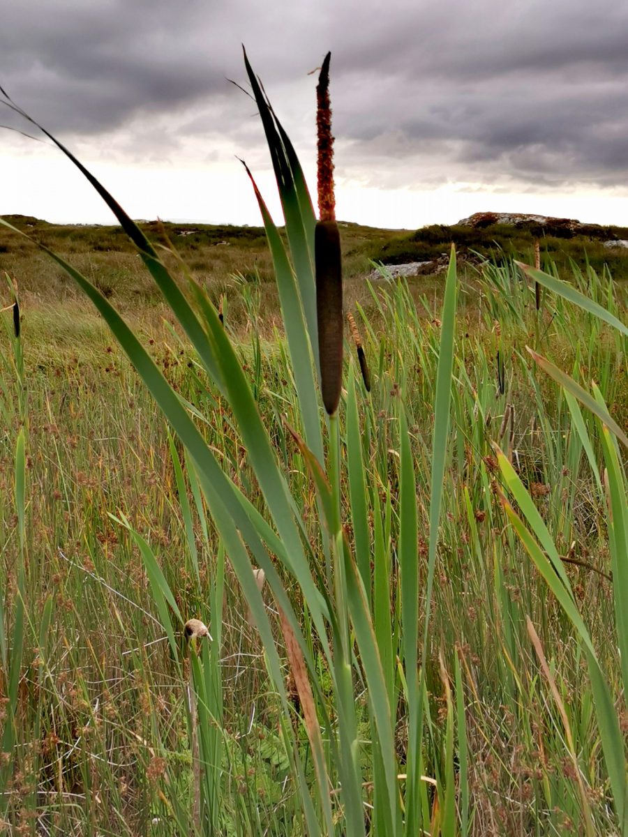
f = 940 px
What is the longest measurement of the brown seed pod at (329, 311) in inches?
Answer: ~6.3in
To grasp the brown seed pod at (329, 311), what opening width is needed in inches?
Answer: ~0.8in
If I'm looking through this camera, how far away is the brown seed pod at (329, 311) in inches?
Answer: ~30.7in
